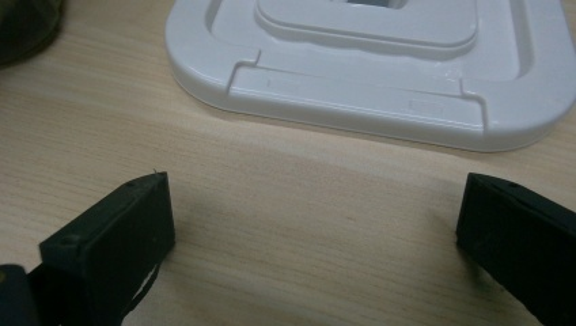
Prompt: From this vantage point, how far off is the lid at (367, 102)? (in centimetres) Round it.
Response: ~11 cm

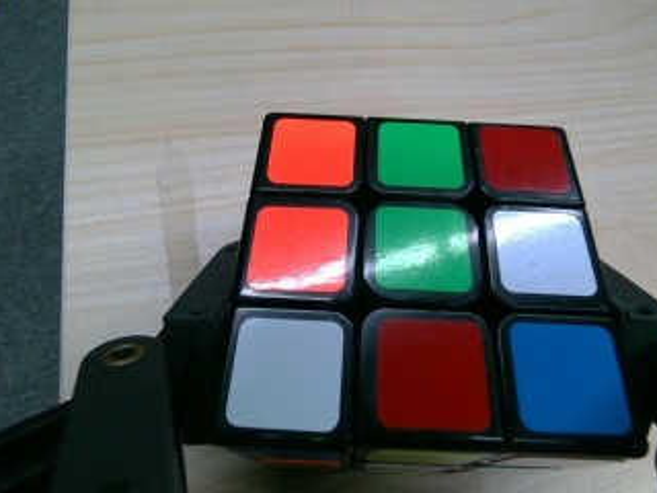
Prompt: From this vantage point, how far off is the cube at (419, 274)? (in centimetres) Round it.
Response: ~6 cm

